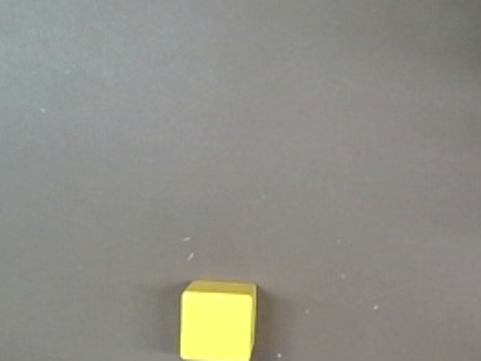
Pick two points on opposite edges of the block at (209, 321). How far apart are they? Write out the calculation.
Real size: about 5.3 cm
Edges: (179, 320), (256, 324)
Size in pixels = sqrt((256 - 179)^2 + (324 - 320)^2) = 77 px
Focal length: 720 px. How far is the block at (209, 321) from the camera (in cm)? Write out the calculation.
Distance from the camera = focal length * real size / size in pixels = 720 * 5.3 / 77 = 49.6 cm
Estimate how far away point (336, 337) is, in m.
0.549
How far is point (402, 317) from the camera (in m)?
0.548
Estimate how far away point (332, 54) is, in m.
0.527
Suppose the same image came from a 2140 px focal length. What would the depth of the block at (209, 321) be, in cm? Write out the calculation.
Distance from the camera = focal length * real size / size in pixels = 2140 * 5.3 / 77 = 147.3 cm
